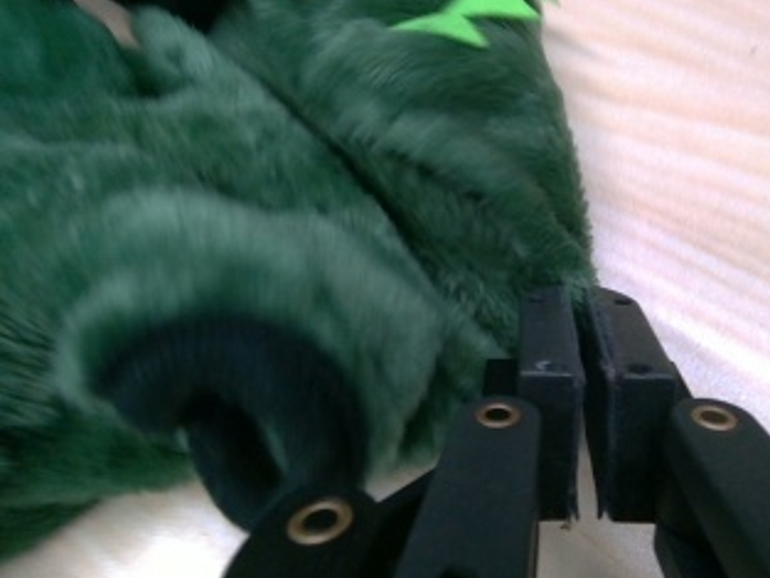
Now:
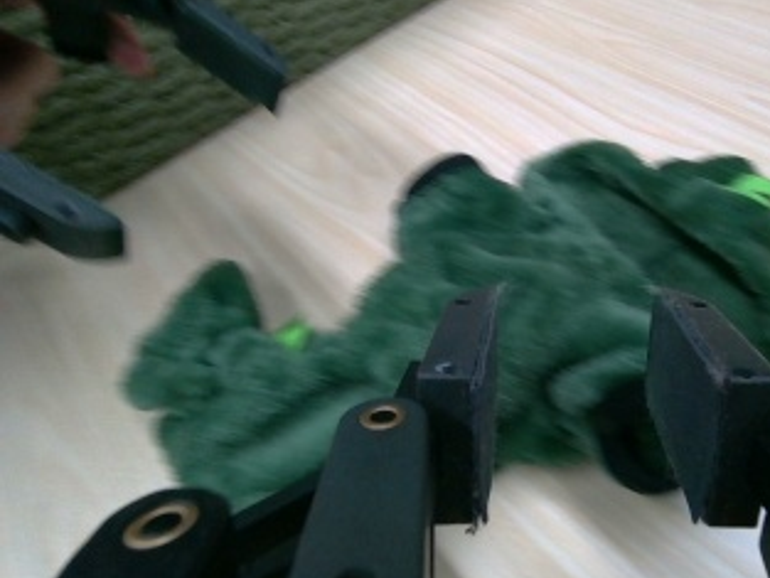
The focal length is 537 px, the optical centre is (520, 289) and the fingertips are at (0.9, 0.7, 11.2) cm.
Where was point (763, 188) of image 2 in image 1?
[489, 6]
